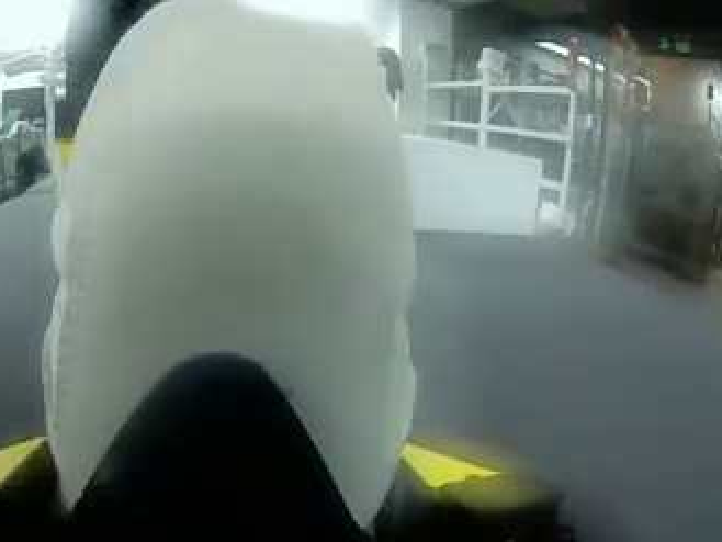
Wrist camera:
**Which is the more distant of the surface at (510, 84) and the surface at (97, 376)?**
The surface at (510, 84).

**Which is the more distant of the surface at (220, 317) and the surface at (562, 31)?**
The surface at (562, 31).

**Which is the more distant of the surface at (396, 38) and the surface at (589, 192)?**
The surface at (396, 38).

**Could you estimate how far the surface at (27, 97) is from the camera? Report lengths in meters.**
3.00m.

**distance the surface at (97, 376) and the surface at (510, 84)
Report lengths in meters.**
4.60m.

